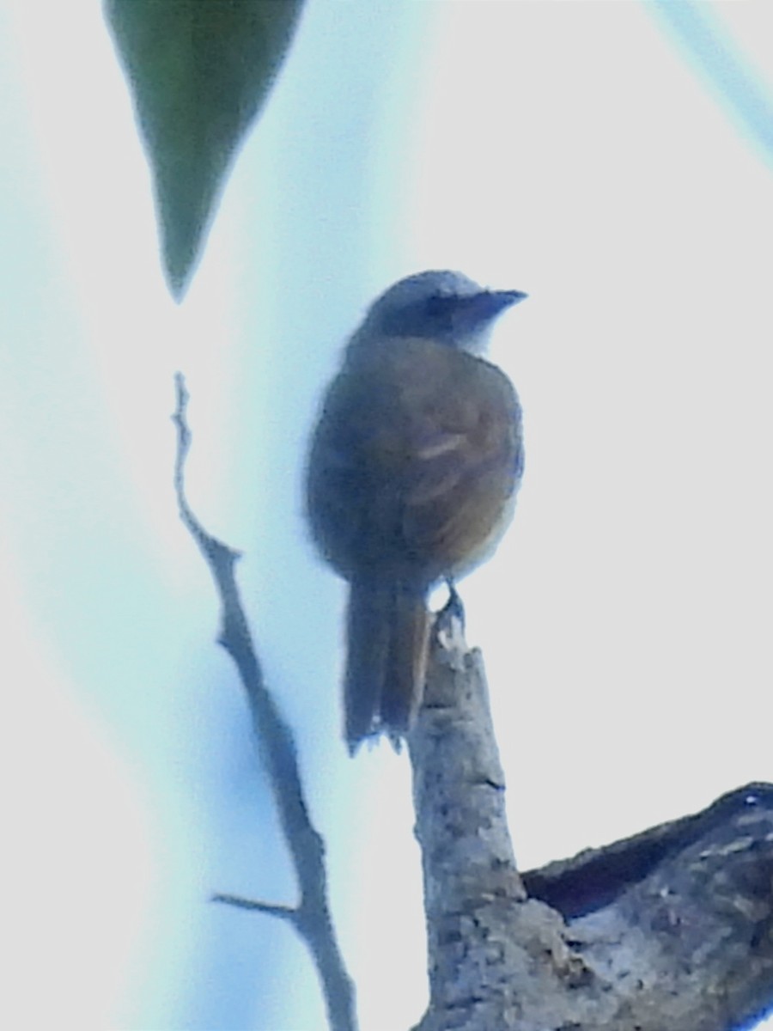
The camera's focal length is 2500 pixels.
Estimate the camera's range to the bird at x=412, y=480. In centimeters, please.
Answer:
74
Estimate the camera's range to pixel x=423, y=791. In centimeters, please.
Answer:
47
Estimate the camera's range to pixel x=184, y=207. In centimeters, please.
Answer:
34
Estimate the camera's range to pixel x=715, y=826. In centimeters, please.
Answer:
45
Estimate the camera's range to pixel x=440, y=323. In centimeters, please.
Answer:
86
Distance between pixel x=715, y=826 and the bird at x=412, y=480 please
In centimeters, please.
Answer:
31
